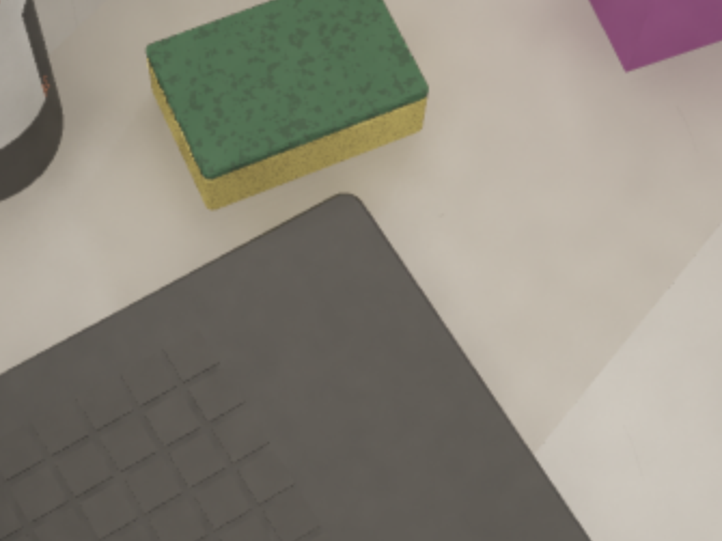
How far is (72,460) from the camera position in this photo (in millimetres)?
596

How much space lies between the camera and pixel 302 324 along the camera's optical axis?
2.045 ft

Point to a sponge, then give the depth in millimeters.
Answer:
(287, 87), 639 millimeters

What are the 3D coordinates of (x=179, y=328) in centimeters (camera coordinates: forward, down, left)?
(62.0, 2.3, 7.1)

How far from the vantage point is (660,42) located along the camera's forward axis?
2.211ft

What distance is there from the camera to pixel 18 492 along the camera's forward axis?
0.590 metres

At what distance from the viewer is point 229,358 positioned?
616 millimetres

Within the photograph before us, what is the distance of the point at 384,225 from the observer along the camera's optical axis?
0.655m

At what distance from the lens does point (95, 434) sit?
23.69 inches

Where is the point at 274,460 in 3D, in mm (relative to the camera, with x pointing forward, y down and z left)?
(600, 72, 33)

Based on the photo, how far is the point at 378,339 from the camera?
0.622 meters
